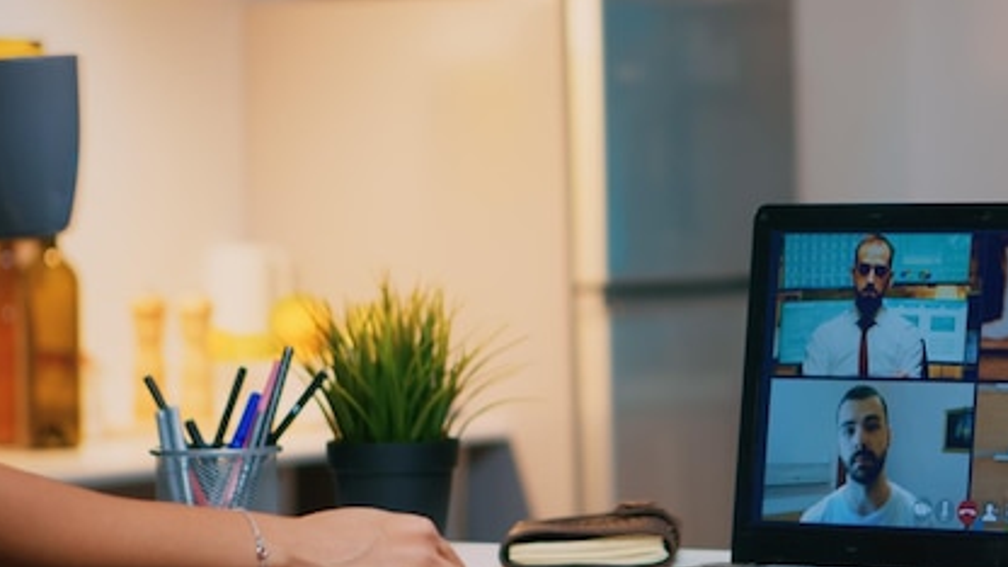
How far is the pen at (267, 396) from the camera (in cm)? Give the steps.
Edge pixels: (286, 346), (255, 448)
True size across the line of sight ≈ 8.6 cm
Size in the image = √((286 − 255)² + (448 − 346)²) = 107 px
Focal length ≈ 2440 px
Distance from the camera = focal length × true size / size in the image = 2440 × 8.6 / 107 = 196.1 cm
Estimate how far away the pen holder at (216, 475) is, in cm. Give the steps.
Edge pixels: (155, 485), (280, 482)
True size across the line of sight ≈ 10.1 cm
Size in the image = √((280 − 155)² + (485 − 482)²) = 125 px
Distance from the camera = focal length × true size / size in the image = 2440 × 10.1 / 125 = 197.2 cm
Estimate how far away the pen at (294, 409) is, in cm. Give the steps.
Edge pixels: (326, 370), (267, 446)
True size across the line of sight ≈ 7.9 cm
Size in the image = √((326 − 267)² + (446 − 370)²) = 96 px
Distance from the camera = focal length × true size / size in the image = 2440 × 7.9 / 96 = 200.8 cm
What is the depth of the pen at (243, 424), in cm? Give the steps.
Edge pixels: (260, 392), (235, 449)
True size across the line of sight ≈ 5.0 cm
Size in the image = √((260 − 235)² + (449 − 392)²) = 62 px
Distance from the camera = focal length × true size / size in the image = 2440 × 5.0 / 62 = 196.8 cm
